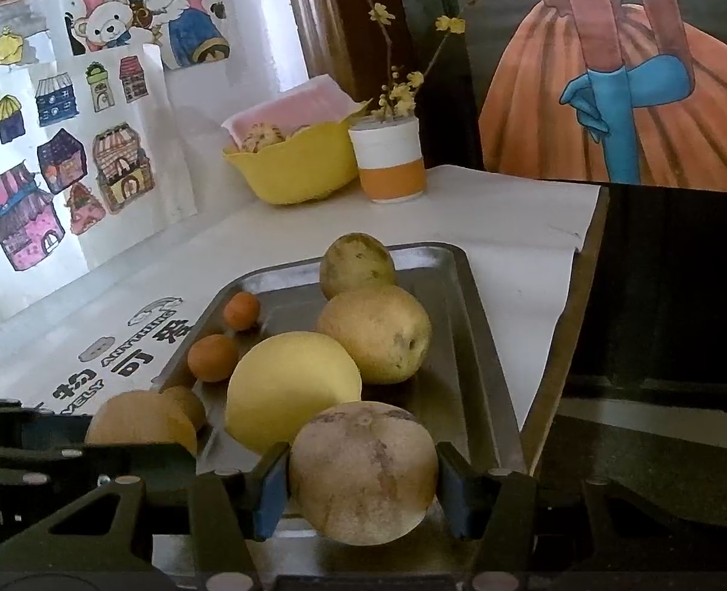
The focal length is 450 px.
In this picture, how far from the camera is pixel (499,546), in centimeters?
Roughly 6.0 cm from the viewpoint.

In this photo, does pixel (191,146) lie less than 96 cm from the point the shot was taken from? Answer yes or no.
Yes

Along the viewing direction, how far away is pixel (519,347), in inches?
Looks like 9.7 in.

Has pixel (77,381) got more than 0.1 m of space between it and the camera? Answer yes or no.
Yes

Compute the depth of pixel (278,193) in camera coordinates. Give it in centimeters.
Somewhere near 56.7 cm.

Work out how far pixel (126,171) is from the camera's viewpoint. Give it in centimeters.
The depth is 48.7 cm.

